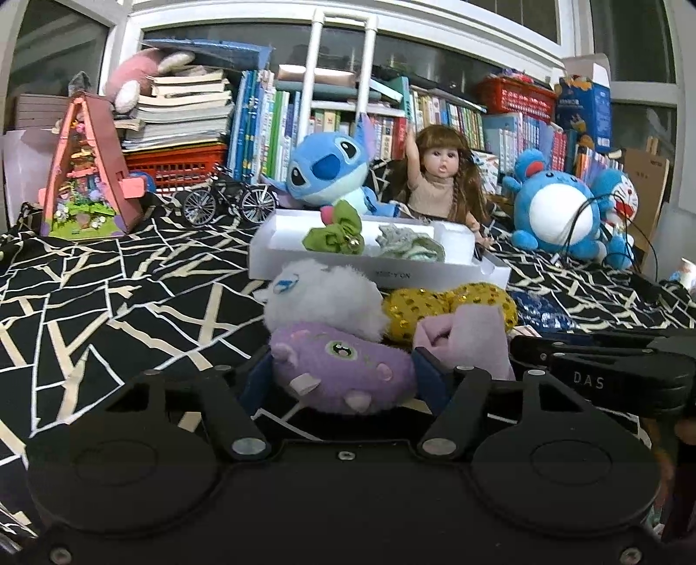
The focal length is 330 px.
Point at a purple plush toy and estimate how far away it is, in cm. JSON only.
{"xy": [334, 371], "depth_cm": 13.3}
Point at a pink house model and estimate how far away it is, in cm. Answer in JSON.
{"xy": [90, 197], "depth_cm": 39.0}
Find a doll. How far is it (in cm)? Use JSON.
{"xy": [438, 175], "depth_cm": 56.0}
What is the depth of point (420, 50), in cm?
79.5
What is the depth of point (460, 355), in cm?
17.0
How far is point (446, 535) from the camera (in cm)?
3.6
